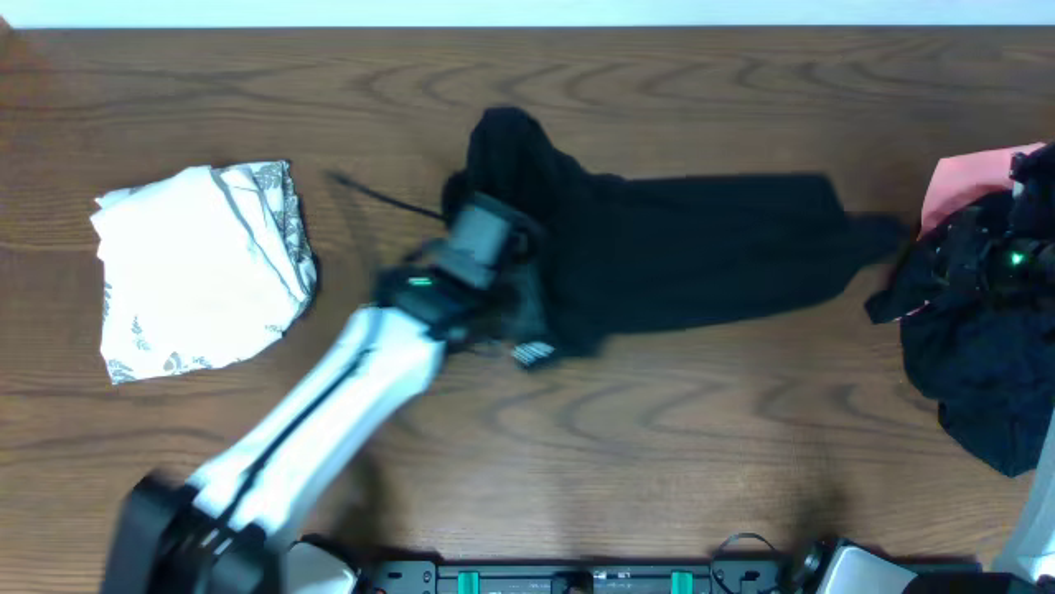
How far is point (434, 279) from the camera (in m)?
0.578
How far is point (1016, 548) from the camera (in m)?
0.423
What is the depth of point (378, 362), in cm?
51.2
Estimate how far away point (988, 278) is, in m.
0.615
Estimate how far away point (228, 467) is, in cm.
43.6
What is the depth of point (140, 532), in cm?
41.9
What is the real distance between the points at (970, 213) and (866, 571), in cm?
30.7
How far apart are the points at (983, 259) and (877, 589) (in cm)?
27.9
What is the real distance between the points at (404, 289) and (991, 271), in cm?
47.0
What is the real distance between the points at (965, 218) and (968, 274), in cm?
4.6
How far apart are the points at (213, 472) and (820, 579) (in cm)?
54.7
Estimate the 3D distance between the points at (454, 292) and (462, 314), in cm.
2.2
